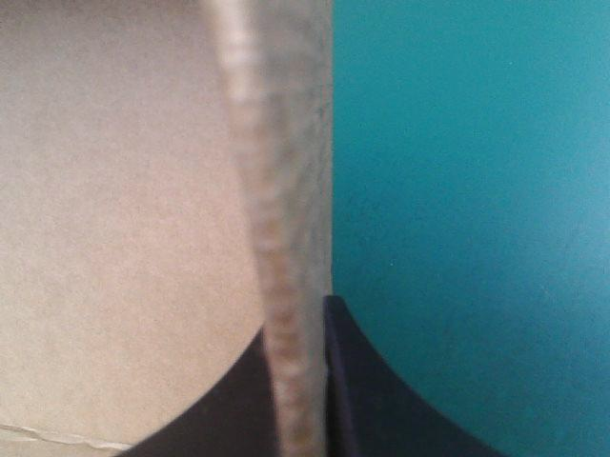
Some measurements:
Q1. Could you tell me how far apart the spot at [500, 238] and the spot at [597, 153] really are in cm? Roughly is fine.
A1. 9 centimetres

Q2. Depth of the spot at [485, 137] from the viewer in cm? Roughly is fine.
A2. 40 centimetres

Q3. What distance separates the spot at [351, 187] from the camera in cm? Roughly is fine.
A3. 47 centimetres

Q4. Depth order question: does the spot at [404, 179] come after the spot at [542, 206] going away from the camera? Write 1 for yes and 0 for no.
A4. 1

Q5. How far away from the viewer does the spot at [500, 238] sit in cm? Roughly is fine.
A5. 36 centimetres

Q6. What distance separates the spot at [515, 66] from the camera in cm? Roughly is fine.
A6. 40 centimetres

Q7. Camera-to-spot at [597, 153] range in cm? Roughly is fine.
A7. 34 centimetres

